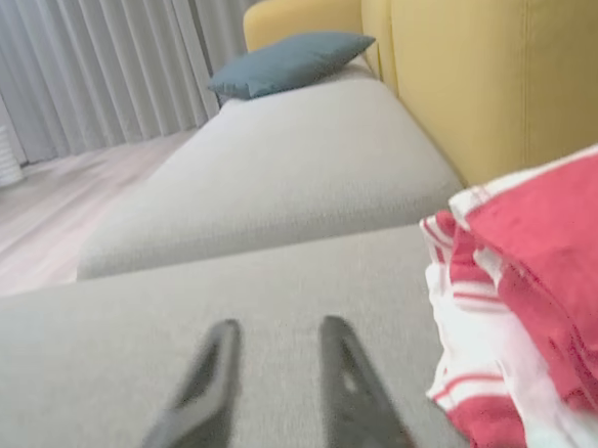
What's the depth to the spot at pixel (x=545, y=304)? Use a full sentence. The depth at the spot at pixel (x=545, y=304) is 0.228 m.
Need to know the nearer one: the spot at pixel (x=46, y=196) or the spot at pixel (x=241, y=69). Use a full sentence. The nearer to the camera, of the spot at pixel (x=46, y=196) and the spot at pixel (x=241, y=69), is the spot at pixel (x=241, y=69).
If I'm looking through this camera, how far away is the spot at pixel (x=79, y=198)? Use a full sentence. The spot at pixel (x=79, y=198) lies at roughly 2.547 m from the camera.
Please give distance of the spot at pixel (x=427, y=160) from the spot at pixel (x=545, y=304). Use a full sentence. A string stretched from the spot at pixel (x=427, y=160) to the spot at pixel (x=545, y=304) would measure 0.536 m.
